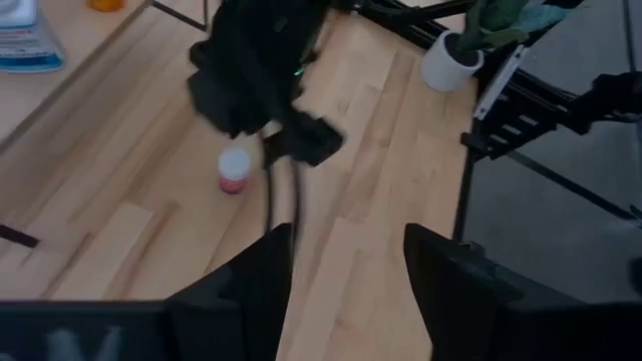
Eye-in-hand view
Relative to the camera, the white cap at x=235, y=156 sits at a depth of 40 centimetres.
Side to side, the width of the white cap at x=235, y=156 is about 4 centimetres.
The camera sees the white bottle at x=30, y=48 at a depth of 27 centimetres.
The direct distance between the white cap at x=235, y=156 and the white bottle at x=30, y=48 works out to 21 centimetres.
